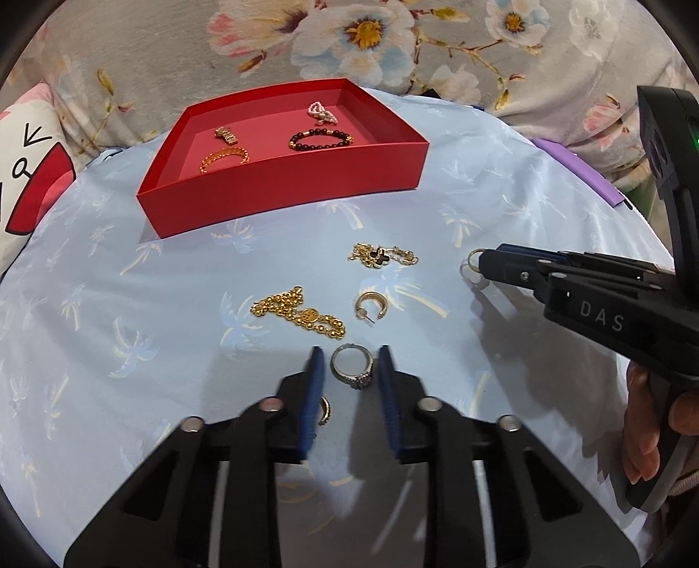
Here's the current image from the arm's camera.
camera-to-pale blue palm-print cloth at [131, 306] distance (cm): 14
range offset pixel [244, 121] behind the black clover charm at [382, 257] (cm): 14
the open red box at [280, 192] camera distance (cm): 20
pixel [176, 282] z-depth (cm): 16
